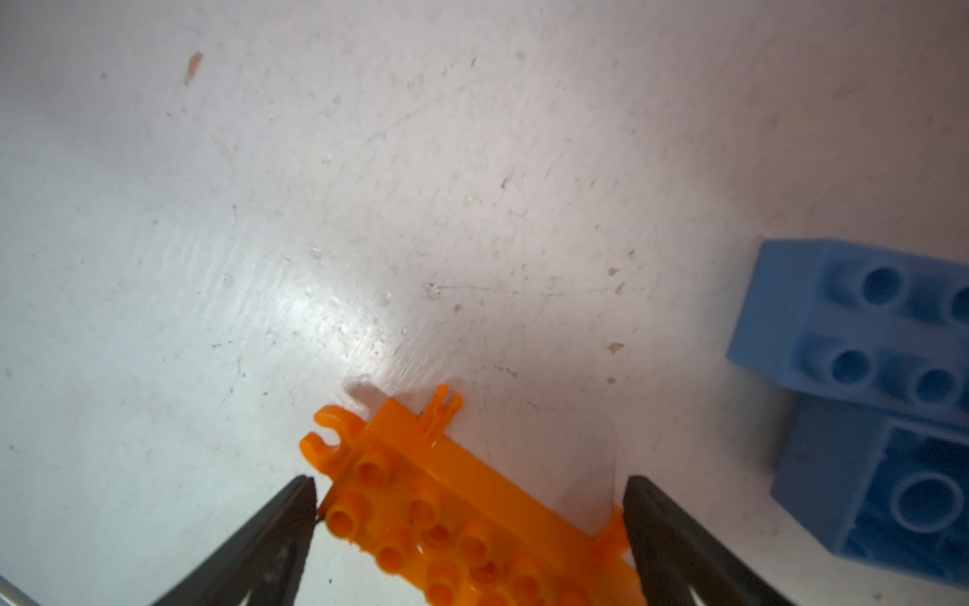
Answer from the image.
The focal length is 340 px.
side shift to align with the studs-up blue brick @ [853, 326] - Right by 8.4 cm.
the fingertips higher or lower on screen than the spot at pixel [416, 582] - Higher.
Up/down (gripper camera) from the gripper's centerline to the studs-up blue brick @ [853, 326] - Up.
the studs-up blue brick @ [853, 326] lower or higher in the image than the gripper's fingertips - Higher.
